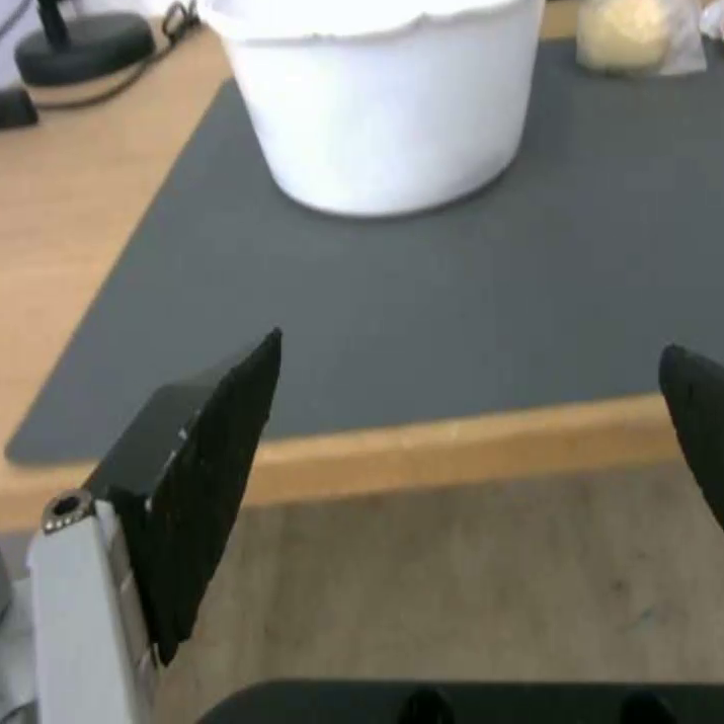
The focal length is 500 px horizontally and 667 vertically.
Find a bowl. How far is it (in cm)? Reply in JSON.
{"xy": [382, 96], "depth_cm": 26.2}
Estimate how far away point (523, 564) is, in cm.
108.0
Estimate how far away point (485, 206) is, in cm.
31.7
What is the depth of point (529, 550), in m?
1.099
